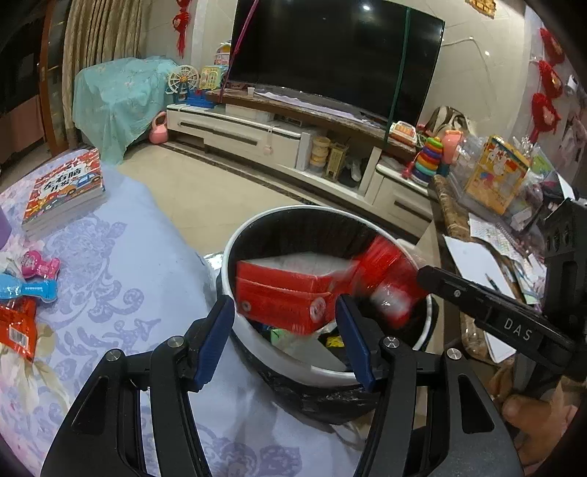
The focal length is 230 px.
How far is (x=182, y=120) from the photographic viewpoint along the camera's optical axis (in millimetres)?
1364

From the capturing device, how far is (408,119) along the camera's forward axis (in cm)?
87.8

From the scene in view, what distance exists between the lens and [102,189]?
0.811ft

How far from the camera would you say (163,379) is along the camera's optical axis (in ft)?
0.183

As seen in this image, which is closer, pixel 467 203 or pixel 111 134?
pixel 467 203

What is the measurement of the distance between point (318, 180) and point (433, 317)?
1.066 meters

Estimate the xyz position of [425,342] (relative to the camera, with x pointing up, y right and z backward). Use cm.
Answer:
(-8.1, 11.5, -14.3)

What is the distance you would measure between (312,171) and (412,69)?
792mm

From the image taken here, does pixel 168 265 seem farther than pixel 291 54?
No

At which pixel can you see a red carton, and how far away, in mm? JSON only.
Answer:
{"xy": [283, 290], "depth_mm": 129}

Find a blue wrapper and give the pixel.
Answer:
(26, 290)

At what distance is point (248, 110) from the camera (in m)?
1.139

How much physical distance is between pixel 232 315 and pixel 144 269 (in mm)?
131

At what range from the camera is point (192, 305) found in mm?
171

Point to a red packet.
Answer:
(17, 327)

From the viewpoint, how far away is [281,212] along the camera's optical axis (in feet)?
0.817

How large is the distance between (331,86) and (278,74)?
0.329 metres

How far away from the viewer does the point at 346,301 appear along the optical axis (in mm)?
106

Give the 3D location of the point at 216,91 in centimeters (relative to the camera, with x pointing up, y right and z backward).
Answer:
(97.0, -42.7, -118.2)

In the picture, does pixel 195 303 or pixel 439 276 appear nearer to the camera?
pixel 439 276

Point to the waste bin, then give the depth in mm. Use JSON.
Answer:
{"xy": [228, 257], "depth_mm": 182}
